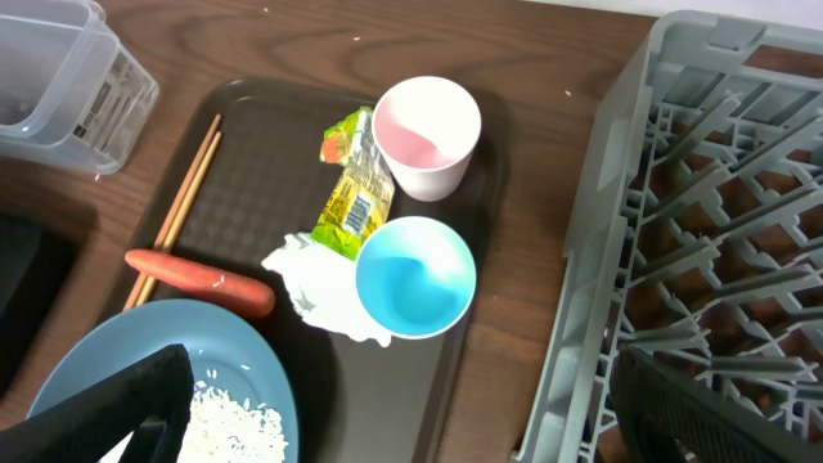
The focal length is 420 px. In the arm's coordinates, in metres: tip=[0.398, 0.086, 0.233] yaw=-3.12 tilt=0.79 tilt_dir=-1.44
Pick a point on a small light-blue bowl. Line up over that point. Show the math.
Small light-blue bowl: pixel (416, 261)
Spot straight below the gripper: (441, 382)
Gap right in the image: about -0.017 m
Gap up in the image: about 0.086 m
Image right, in the arm's axes = (cos(yaw), sin(yaw)) = (cos(-3.12), sin(-3.12)) = (-1.000, -0.022)
Image up, in the arm's axes = (-sin(yaw), cos(yaw)) = (0.022, -1.000)
Move = gap right * image right + gap up * image up = -0.017 * (-1.000, -0.022) + 0.086 * (0.022, -1.000) = (0.019, -0.086) m
Goal = tip + move = (0.398, 0.086) + (0.019, -0.086) = (0.417, 0.000) m
Distance to move = sqrt(0.019^2 + (-0.086)^2) = 0.088 m
Lined up to begin with (within 0.02 m)? 0.088 >= 0.02, so no
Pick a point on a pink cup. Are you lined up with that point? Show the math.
Pink cup: pixel (427, 111)
Spot straight below the gripper: (441, 382)
Gap right in the image: about -0.005 m
Gap up in the image: about 0.194 m
Image right, in the arm's axes = (cos(yaw), sin(yaw)) = (cos(-3.12), sin(-3.12)) = (-1.000, -0.022)
Image up, in the arm's axes = (-sin(yaw), cos(yaw)) = (0.022, -1.000)
Move = gap right * image right + gap up * image up = -0.005 * (-1.000, -0.022) + 0.194 * (0.022, -1.000) = (0.009, -0.194) m
Goal = tip + move = (0.398, 0.086) + (0.009, -0.194) = (0.407, -0.108) m
Distance to move = sqrt(0.009^2 + (-0.194)^2) = 0.194 m
Lined up (within 0.02 m)? 0.194 >= 0.02, so no
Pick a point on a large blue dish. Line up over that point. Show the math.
Large blue dish: pixel (184, 322)
Spot straight below the gripper: (441, 382)
Gap right in the image: about -0.193 m
Gap up in the image: about 0.040 m
Image right, in the arm's axes = (cos(yaw), sin(yaw)) = (cos(-3.12), sin(-3.12)) = (-1.000, -0.022)
Image up, in the arm's axes = (-sin(yaw), cos(yaw)) = (0.022, -1.000)
Move = gap right * image right + gap up * image up = -0.193 * (-1.000, -0.022) + 0.040 * (0.022, -1.000) = (0.194, -0.036) m
Goal = tip + move = (0.398, 0.086) + (0.194, -0.036) = (0.592, 0.050) m
Distance to move = sqrt(0.194^2 + (-0.036)^2) = 0.197 m
Lined up to begin with (within 0.02 m)? 0.197 >= 0.02, so no
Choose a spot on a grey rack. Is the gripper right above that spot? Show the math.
Grey rack: pixel (701, 178)
Spot straight below the gripper: (441, 382)
Gap right in the image: about 0.173 m
Gap up in the image: about 0.125 m
Image right, in the arm's axes = (cos(yaw), sin(yaw)) = (cos(-3.12), sin(-3.12)) = (-1.000, -0.022)
Image up, in the arm's axes = (-sin(yaw), cos(yaw)) = (0.022, -1.000)
Move = gap right * image right + gap up * image up = 0.173 * (-1.000, -0.022) + 0.125 * (0.022, -1.000) = (-0.170, -0.129) m
Goal = tip + move = (0.398, 0.086) + (-0.170, -0.129) = (0.228, -0.043) m
Distance to move = sqrt((-0.170)^2 + (-0.129)^2) = 0.213 m
Lined up (within 0.02 m)? 0.213 >= 0.02, so no
